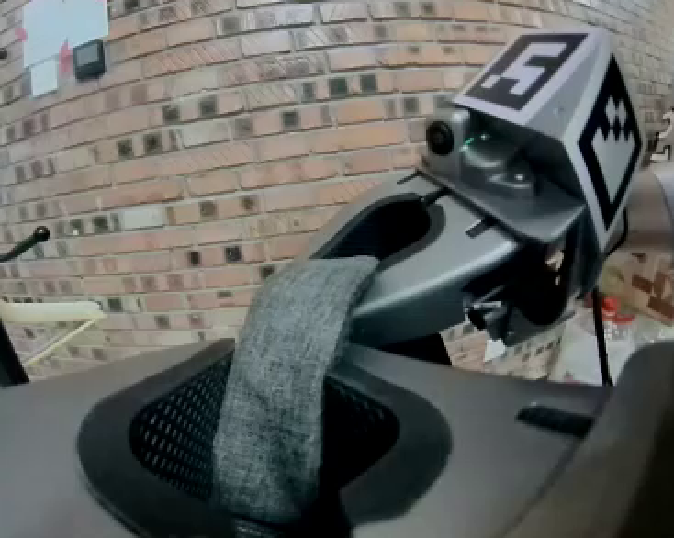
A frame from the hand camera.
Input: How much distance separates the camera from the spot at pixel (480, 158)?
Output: 4.5 in
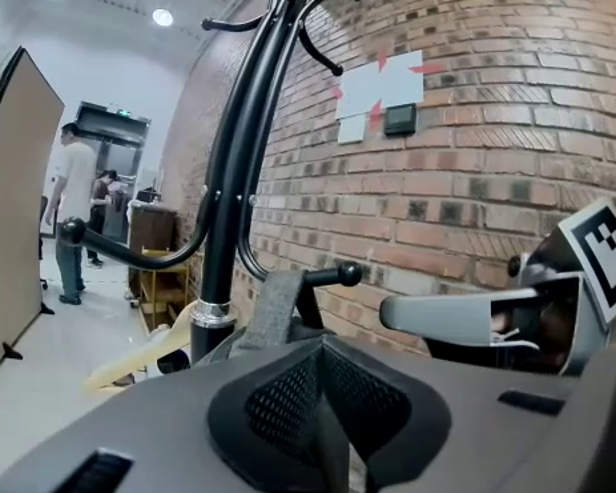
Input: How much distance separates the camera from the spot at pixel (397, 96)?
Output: 18.2 in
